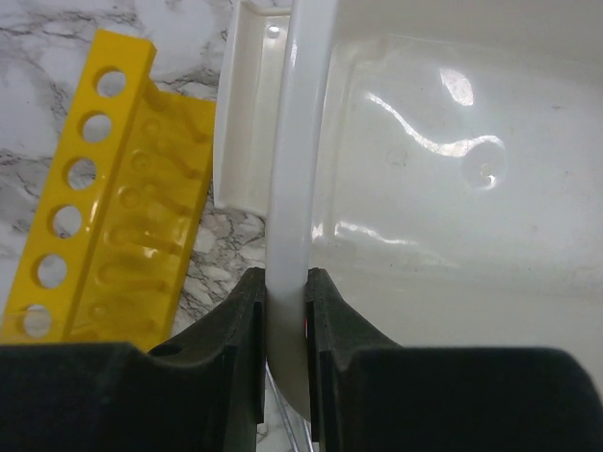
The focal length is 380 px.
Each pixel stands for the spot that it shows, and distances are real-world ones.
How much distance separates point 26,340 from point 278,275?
19.5 centimetres

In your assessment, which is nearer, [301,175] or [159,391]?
[159,391]

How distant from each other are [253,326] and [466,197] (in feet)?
0.865

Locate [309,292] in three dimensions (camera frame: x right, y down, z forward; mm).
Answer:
(3, 21, 116)

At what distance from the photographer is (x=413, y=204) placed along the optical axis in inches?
11.82

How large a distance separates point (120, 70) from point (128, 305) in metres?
0.176

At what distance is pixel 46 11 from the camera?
13.94 inches

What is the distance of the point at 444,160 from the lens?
304 mm

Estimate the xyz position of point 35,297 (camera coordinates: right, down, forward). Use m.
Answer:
(-0.162, 0.044, 0.229)

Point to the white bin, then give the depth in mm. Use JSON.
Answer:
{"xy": [366, 169], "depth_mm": 297}

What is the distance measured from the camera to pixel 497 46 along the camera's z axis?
28.6 centimetres

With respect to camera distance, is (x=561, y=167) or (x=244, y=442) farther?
(x=561, y=167)

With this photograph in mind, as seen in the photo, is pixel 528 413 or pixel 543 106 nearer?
pixel 528 413

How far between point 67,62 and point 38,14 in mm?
57

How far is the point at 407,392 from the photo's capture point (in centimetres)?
3.1

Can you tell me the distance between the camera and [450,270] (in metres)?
0.301

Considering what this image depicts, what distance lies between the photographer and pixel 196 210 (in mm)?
318

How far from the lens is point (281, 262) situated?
12.3 cm
